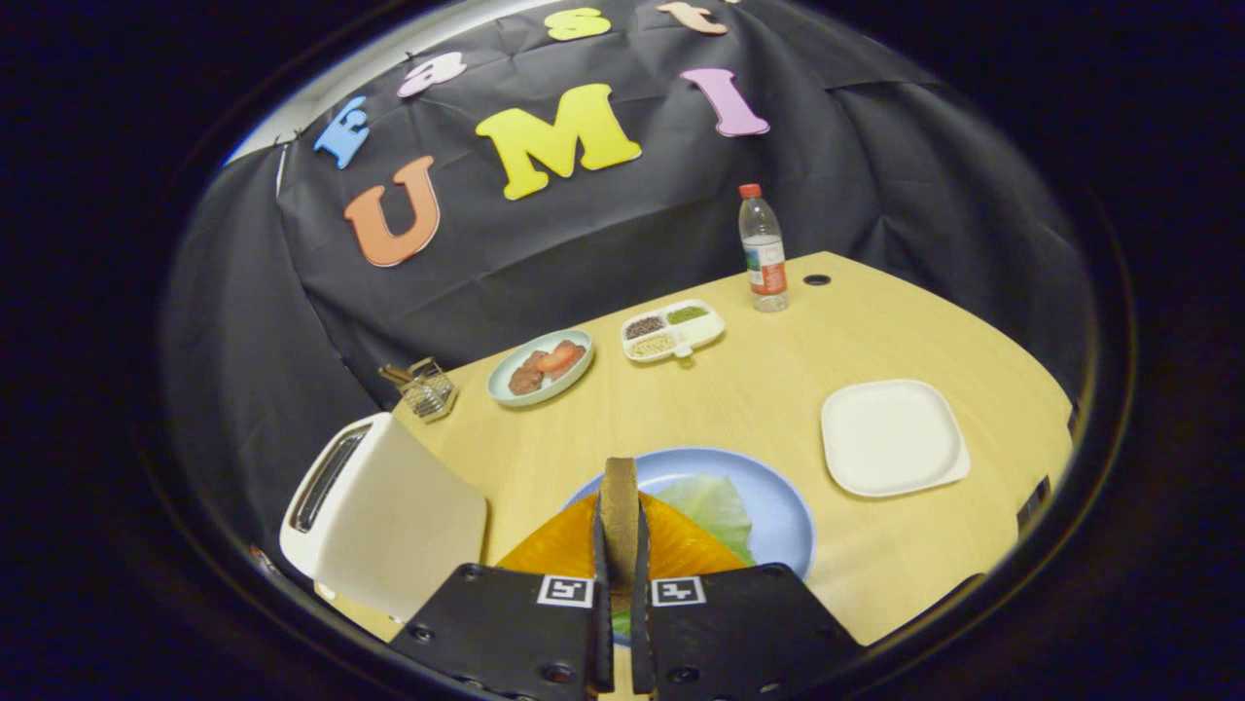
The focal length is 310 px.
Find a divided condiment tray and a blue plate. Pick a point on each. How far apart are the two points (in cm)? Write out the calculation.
Divided condiment tray: at (672, 330), depth ≈ 49.4 cm
Blue plate: at (778, 506), depth ≈ 17.9 cm
Difference across the image ≈ 17.4 cm
Depth difference = 49.4 − 17.9 = 31.5 cm
Straight-line distance = √(difference across the image² + depth difference²) = √(17.4² + 31.5²) = 36.0 cm
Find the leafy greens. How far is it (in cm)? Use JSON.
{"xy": [715, 506], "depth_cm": 19.9}
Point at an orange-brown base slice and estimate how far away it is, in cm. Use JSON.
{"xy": [681, 551], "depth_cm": 8.6}
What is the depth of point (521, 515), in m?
0.253
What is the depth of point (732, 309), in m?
0.523
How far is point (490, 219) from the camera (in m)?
0.648
